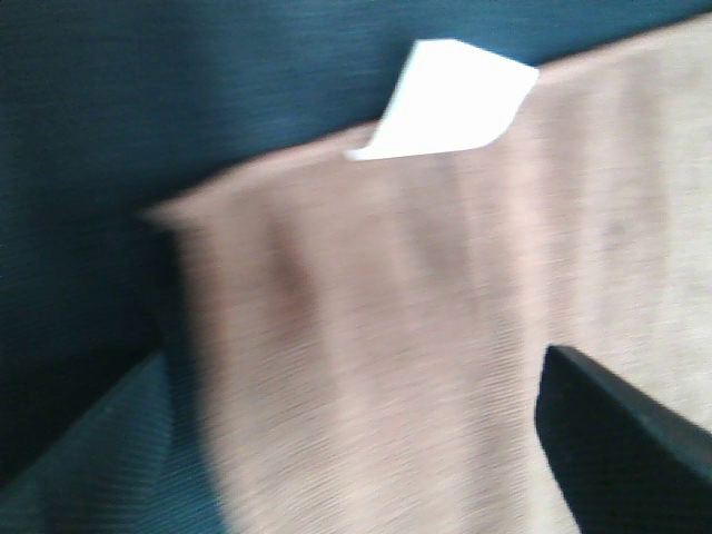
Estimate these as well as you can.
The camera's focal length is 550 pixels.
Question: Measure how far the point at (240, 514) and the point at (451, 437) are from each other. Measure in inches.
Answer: Around 2.4 inches.

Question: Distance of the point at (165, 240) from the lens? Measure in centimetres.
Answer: Roughly 11.8 centimetres.

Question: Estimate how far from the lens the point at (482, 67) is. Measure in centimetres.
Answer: It's 14.6 centimetres away.

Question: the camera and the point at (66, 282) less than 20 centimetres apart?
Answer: yes

